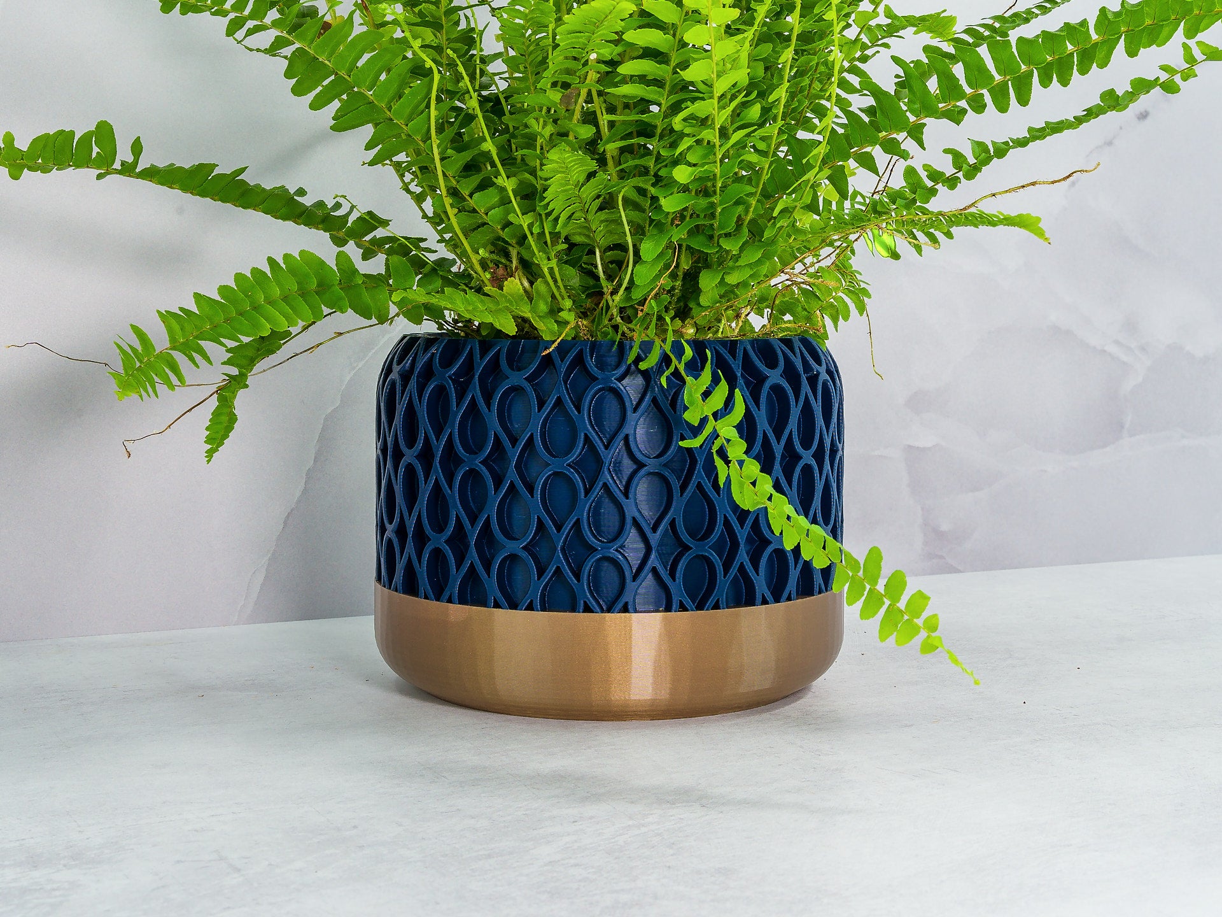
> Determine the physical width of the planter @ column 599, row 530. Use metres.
About 0.153 metres.
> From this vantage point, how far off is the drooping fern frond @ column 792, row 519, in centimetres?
55.9 centimetres.
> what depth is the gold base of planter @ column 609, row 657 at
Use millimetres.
The gold base of planter @ column 609, row 657 sits about 591 millimetres away.
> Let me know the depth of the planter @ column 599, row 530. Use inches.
23.4 inches or so.
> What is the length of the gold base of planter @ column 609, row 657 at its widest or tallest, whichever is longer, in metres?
0.151 metres, roughly.
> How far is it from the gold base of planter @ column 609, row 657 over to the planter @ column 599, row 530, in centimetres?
Just about 4.2 centimetres.
